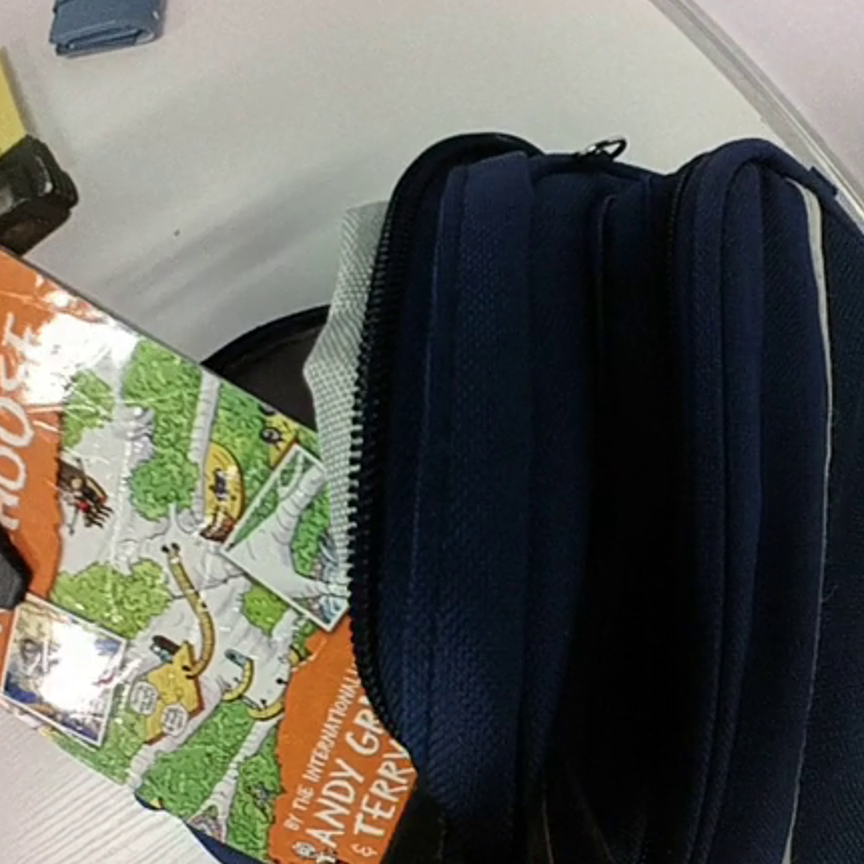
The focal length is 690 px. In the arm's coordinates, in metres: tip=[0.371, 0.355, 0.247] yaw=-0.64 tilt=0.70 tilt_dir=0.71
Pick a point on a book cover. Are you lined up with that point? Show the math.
Book cover: pixel (173, 646)
Where the gripper would land if it went straight down: (523, 777)
Error right in the picture ≈ -0.082 m
Error up in the picture ≈ 0.008 m
Picture right, in the arm's axes = (cos(yaw), sin(yaw)) = (cos(-0.64), sin(-0.64)) = (0.802, -0.597)
Picture up, in the arm's axes = (-sin(yaw), cos(yaw)) = (0.597, 0.802)
Move = error right × picture right + error up × picture up = -0.082 × (0.802, -0.597) + 0.008 × (0.597, 0.802) = (-0.061, 0.055) m
New position = tip + move = (0.371, 0.355) + (-0.061, 0.055) = (0.310, 0.410) m
Distance to move = √((-0.061)² + 0.055²) = 0.082 m
Lined up (within 0.02 m)? 0.082 ≥ 0.02, so no
